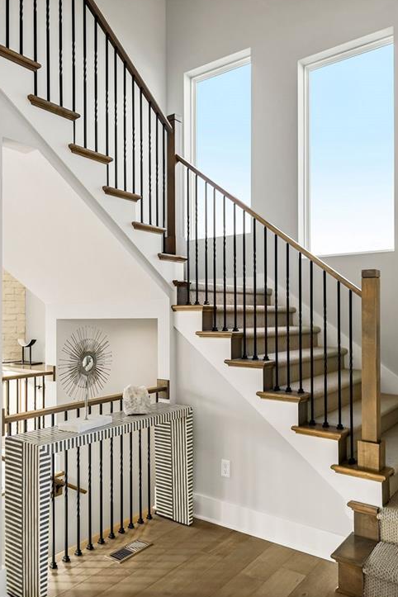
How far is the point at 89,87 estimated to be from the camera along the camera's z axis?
5.07 metres

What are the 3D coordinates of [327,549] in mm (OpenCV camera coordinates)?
(785, 1536, 2947)

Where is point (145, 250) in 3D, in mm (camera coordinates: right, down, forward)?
(-375, -337, 3432)

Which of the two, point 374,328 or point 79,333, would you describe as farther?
point 79,333

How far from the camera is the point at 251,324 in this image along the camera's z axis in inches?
153

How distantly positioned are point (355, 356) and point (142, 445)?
2.30 metres

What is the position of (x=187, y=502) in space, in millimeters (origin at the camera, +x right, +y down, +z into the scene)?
(-79, 1442, 3418)

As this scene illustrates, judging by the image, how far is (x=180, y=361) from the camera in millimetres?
3710

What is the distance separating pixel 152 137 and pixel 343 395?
3815mm

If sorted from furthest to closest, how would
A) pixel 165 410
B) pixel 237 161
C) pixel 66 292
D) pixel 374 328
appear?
1. pixel 237 161
2. pixel 66 292
3. pixel 165 410
4. pixel 374 328

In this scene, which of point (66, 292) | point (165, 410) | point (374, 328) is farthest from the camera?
point (66, 292)

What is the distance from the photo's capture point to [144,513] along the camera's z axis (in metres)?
3.64

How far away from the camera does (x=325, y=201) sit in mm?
4596

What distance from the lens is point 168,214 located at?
149 inches

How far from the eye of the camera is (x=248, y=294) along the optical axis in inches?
174

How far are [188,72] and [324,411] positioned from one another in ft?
14.2

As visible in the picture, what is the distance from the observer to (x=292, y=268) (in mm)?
4680

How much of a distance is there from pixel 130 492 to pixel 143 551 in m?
0.36

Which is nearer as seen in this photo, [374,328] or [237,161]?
[374,328]

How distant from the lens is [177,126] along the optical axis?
12.8ft

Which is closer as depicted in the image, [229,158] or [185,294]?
[185,294]

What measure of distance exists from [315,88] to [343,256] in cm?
168

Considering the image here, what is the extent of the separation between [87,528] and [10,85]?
12.5 feet
